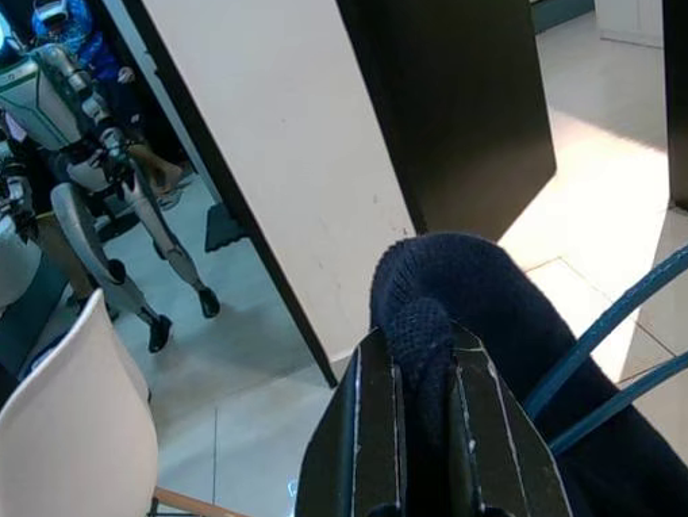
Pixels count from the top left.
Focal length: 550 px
distance camera to the surface at (x=266, y=215)	1191 mm
the surface at (x=416, y=253) distance to camera	107 mm
direct distance the surface at (x=369, y=418)–the surface at (x=195, y=119)	1108 mm
3D distance between the surface at (x=416, y=253) and the surface at (x=345, y=403)	39 mm
the surface at (x=369, y=418) camera depth	74 mm
the surface at (x=671, y=229) camera distance	1447 mm
